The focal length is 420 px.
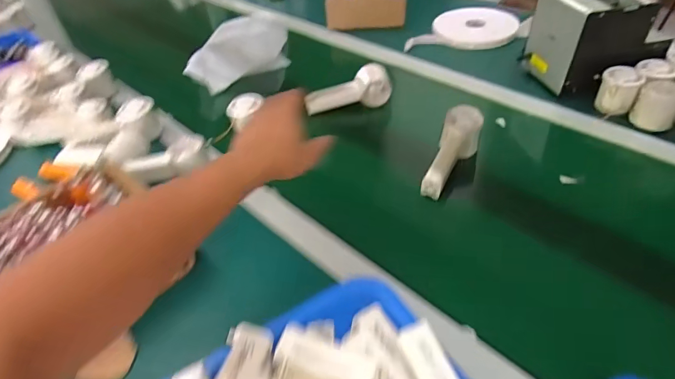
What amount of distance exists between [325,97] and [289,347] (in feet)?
1.546

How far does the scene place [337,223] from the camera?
2.317ft

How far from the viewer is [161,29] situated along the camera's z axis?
67.22 inches

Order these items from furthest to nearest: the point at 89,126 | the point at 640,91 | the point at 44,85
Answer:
the point at 44,85 → the point at 89,126 → the point at 640,91

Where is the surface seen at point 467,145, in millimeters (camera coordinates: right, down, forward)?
(191, -65, 613)

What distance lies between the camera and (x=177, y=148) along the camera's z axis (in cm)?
62.2

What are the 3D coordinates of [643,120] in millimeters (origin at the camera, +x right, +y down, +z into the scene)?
(464, -105, 634)

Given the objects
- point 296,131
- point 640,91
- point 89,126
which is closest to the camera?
point 296,131

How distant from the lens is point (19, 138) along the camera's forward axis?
0.719m

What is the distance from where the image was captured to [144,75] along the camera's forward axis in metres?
1.774

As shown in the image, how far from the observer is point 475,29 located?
0.904 m

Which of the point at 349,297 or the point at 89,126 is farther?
the point at 89,126

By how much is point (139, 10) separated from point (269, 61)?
112.8cm

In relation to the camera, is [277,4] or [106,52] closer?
[277,4]

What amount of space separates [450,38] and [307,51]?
1.061 feet

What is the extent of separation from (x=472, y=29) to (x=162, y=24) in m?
1.320

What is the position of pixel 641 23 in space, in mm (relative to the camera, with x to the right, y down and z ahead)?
(463, -254, 638)

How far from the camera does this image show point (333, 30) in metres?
0.992

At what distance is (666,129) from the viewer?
626 millimetres

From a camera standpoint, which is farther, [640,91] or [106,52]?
[106,52]

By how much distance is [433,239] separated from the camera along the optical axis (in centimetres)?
66.5

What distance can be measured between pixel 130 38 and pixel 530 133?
64.24 inches

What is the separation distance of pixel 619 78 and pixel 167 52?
164.8 centimetres
